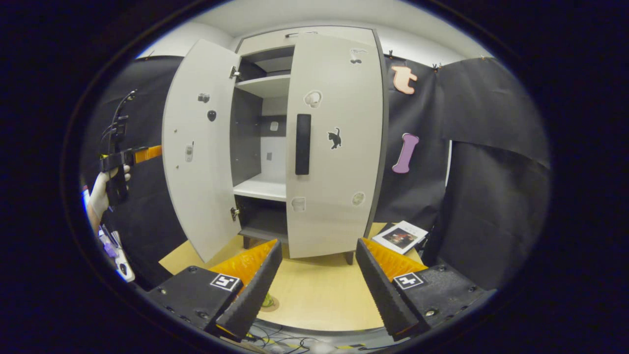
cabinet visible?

yes

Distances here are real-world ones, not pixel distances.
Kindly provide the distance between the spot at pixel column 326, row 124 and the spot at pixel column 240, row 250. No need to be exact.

The distance is about 29 inches.

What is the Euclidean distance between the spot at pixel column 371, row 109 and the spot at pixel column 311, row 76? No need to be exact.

My estimate is 7 inches.

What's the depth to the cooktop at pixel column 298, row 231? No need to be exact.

The camera can't see the cooktop from here.

